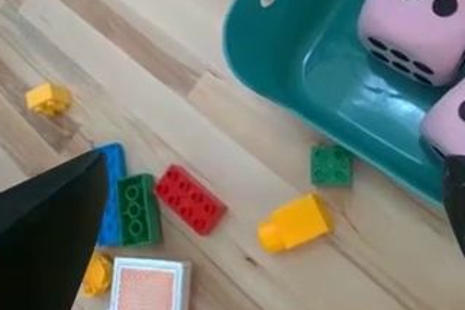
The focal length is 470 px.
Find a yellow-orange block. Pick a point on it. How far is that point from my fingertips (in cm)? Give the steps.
Where the fingertips would meet: at (279, 171), depth ≈ 10.9 cm
Yellow-orange block: at (299, 222), depth ≈ 37.4 cm
Forward = object depth - fingertip depth = 37.4 - 10.9 = 26.5 cm
Right of the fingertips ≈ 4.2 cm
Down from the fingertips ≈ 8.6 cm
Distance = sqrt(forward^2 + right^2 + down^2) = sqrt(26.5^2 + 4.2^2 + 8.6^2) = 28.2 cm
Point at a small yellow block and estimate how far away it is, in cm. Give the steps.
Pixel: (99, 275)
Edge pixels: (91, 296), (105, 255)
Apparent span = sqrt((105 - 91)^2 + (296 - 255)^2) = 43 px
Actual span ≈ 3.9 cm
Distance = focal length * actual span / apparent span = 470 * 3.9 / 43 = 42.6 cm
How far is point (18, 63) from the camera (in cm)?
56.6
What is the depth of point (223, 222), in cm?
42.7
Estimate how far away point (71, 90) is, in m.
0.526
